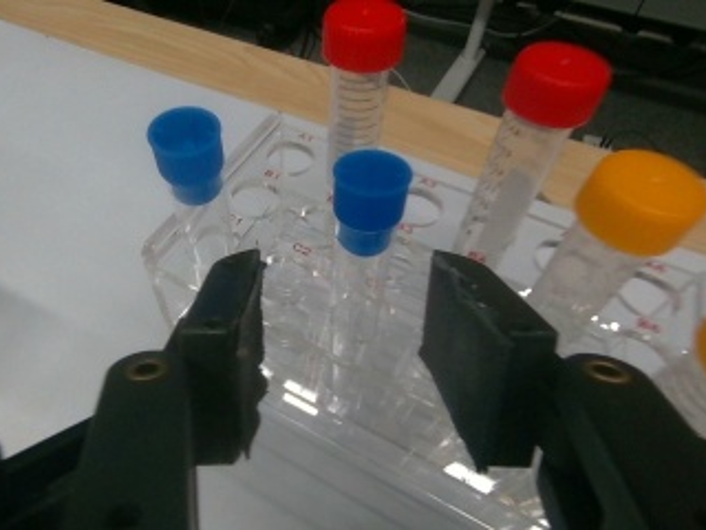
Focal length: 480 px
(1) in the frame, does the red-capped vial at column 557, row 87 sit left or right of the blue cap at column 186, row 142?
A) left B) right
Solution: B) right
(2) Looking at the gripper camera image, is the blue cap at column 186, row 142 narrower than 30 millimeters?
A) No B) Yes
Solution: B) Yes
